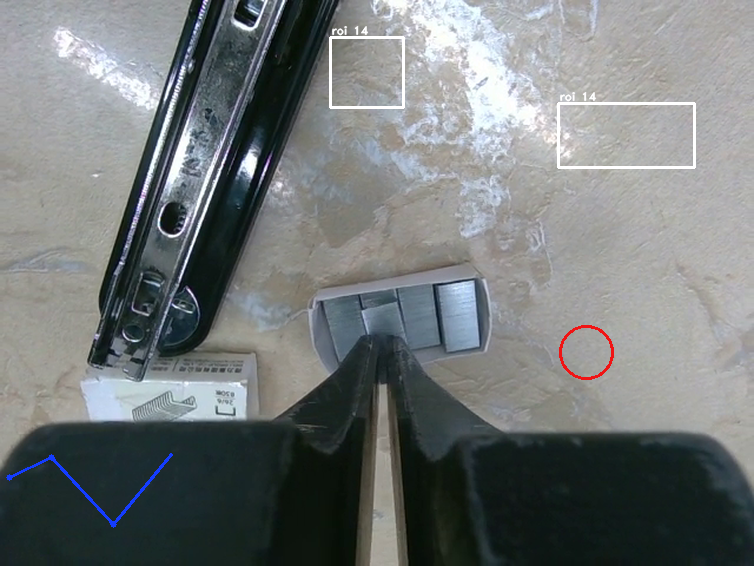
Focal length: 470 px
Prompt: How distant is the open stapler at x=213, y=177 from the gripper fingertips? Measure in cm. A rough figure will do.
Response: 7

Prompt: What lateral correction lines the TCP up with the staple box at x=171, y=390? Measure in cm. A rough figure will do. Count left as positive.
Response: +7

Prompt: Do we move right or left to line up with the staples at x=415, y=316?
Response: right

